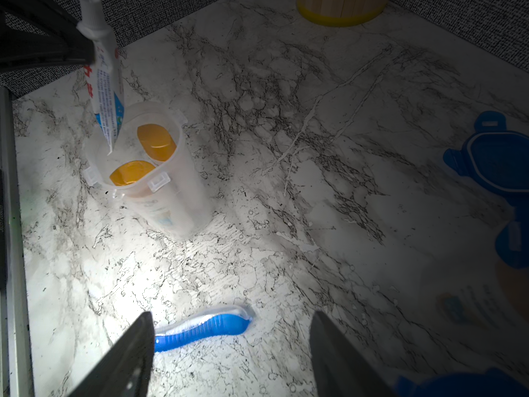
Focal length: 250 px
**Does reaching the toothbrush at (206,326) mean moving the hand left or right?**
left

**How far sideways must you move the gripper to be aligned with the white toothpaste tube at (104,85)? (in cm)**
left by 8.3 centimetres

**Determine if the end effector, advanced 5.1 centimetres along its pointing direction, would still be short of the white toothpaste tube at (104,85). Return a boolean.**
true

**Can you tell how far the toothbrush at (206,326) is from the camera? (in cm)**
24.7 centimetres

